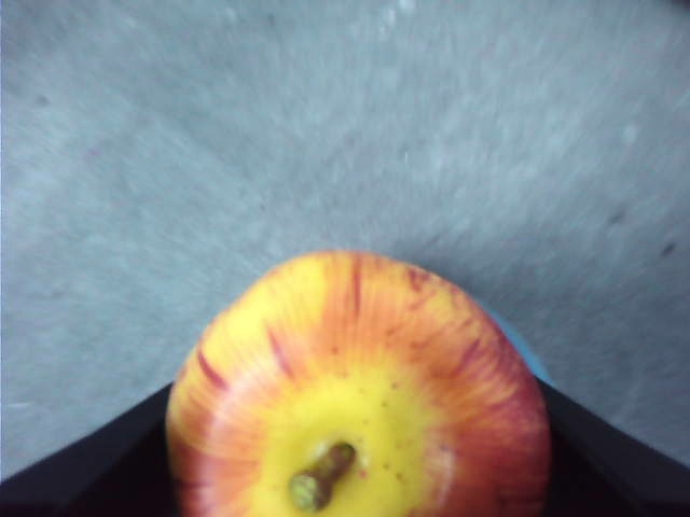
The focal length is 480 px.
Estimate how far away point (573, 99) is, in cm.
22.4
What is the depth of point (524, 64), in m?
0.230
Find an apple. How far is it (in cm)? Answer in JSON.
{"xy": [357, 399], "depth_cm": 7.4}
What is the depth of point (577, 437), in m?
0.083
